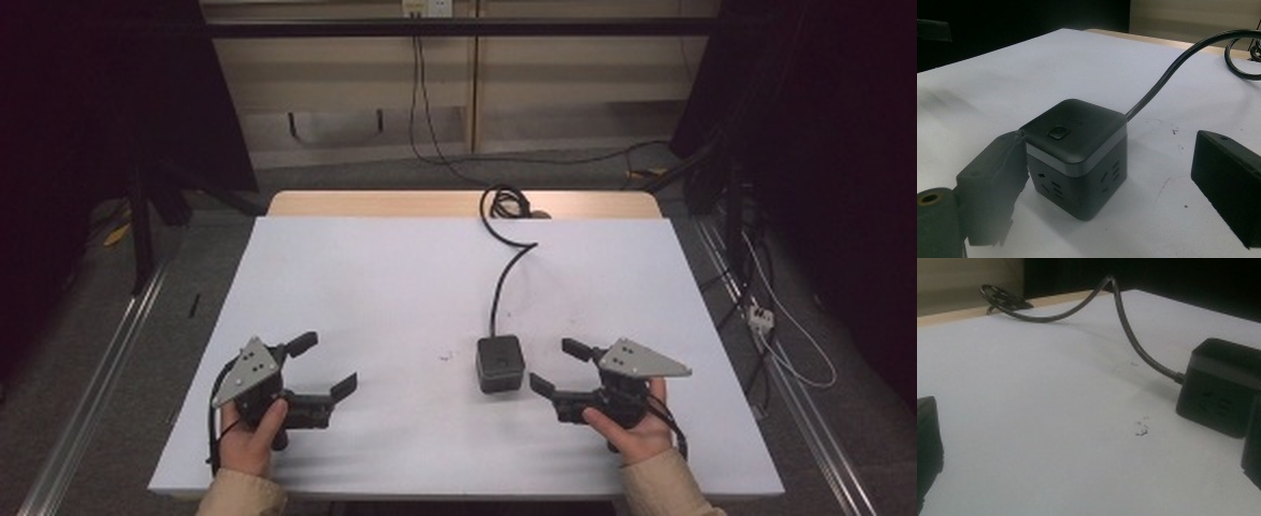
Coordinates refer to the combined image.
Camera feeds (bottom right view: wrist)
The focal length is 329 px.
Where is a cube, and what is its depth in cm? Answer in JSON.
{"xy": [1228, 384], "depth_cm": 24.7}
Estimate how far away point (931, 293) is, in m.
1.476
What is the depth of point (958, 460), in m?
0.213
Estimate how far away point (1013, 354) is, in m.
0.364
